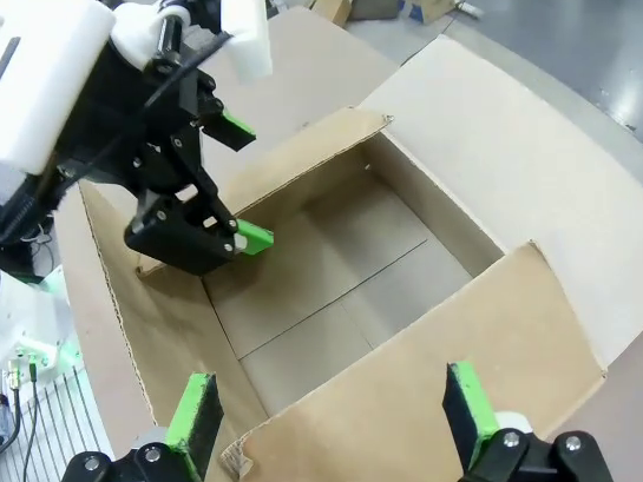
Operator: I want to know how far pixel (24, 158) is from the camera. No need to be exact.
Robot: Roughly 11 cm
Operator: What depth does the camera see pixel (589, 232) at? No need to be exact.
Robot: Roughly 28 cm
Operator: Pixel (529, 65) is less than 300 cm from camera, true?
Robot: Yes
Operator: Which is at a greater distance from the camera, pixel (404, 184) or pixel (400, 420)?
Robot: Pixel (404, 184)
